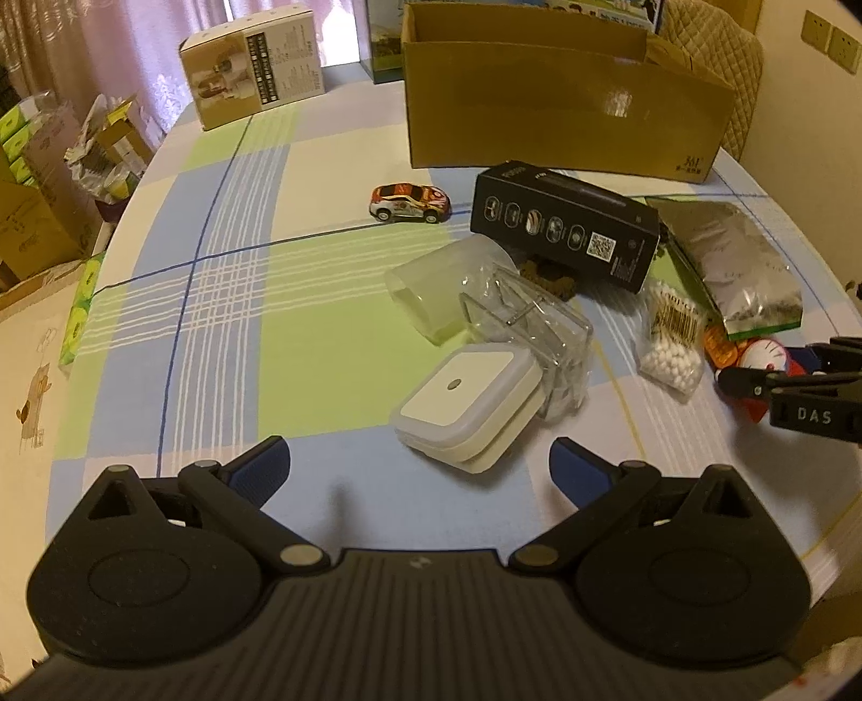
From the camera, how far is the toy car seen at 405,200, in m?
0.303 m.
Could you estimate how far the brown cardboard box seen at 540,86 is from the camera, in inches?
10.8 in.
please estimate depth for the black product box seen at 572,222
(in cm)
23.1 cm.
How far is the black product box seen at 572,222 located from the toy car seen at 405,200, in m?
0.134 m.
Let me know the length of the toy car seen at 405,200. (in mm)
64 mm.
